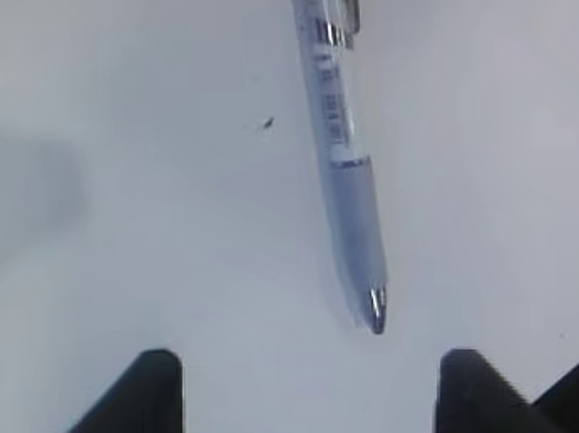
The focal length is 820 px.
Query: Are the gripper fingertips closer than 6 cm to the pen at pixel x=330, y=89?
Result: no
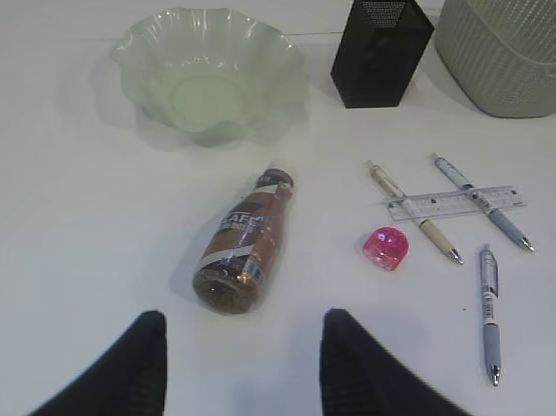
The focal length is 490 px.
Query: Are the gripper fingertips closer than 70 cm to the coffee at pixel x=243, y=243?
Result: yes
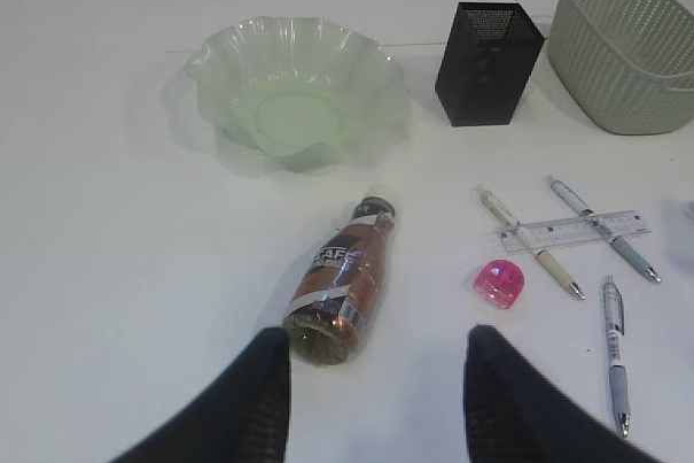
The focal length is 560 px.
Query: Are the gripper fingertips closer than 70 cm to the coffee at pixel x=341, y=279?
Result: yes
